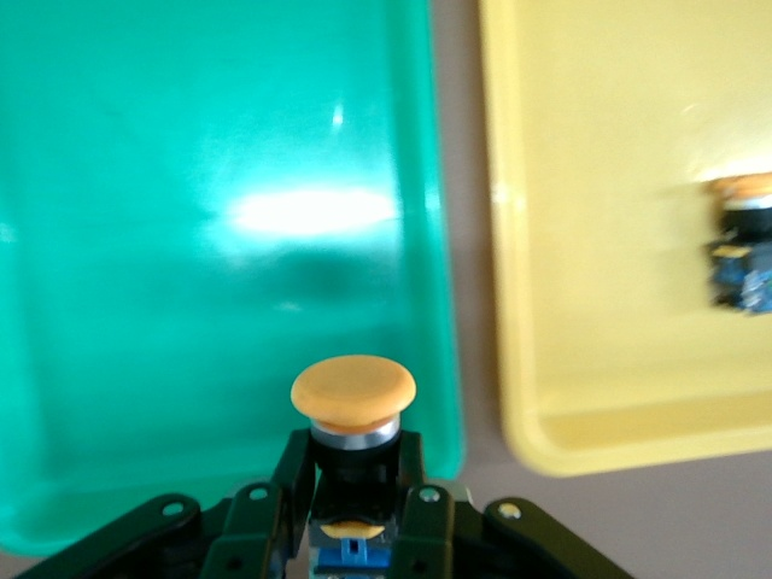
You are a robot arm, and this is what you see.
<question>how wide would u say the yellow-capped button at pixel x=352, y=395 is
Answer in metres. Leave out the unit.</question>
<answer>0.039</answer>
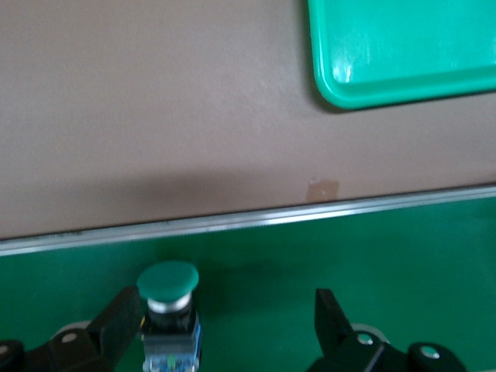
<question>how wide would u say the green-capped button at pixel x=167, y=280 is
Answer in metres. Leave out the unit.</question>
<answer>0.040</answer>
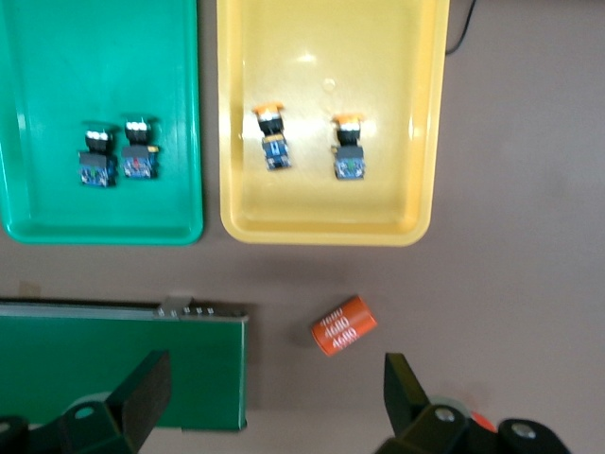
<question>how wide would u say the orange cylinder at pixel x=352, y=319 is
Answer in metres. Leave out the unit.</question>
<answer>0.048</answer>
